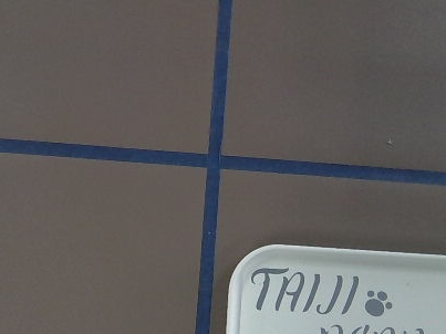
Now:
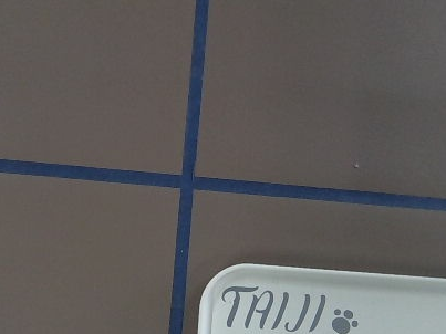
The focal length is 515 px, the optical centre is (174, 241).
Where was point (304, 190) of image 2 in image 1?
[335, 168]
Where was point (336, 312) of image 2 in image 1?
[370, 294]
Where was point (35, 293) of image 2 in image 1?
[60, 277]
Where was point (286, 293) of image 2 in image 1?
[317, 275]
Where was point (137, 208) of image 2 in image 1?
[163, 189]
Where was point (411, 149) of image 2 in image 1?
out of view
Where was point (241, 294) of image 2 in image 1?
[271, 276]
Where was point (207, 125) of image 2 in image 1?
[234, 102]
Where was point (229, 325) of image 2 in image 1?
[259, 308]
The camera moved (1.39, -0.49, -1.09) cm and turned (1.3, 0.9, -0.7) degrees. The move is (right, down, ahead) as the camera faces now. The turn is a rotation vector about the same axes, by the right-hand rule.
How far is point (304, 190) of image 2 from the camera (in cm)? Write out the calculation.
In image 1: (335, 168)
Lens distortion: small
Corrected for the turn = (335, 168) rotated by (-1.3, -0.9, 0.7) degrees = (327, 182)
Parallax in x = 327 − 304 = 23 px
Pixels from centre = 327 − 174 = 153 px
Depth = (focal length × move right − pixels from centre × move ahead) / parallax = (515 × 1.39 − 153 × (-1.09)) / 23 = (715.85 − (-166.77)) / 23 = 882.62 / 23 = 38.4 cm
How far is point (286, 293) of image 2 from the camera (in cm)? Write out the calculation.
In image 1: (317, 275)
Lens distortion: small
Corrected for the turn = (317, 275) rotated by (-1.3, -0.9, 0.7) degrees = (308, 288)
Parallax in x = 308 − 286 = 22 px
Pixels from centre = 308 − 174 = 134 px
Depth = (focal length × move right − pixels from centre × move ahead) / parallax = (515 × 1.39 − 134 × (-1.09)) / 22 = (715.85 − (-146.06)) / 22 = 861.91 / 22 = 39.2 cm
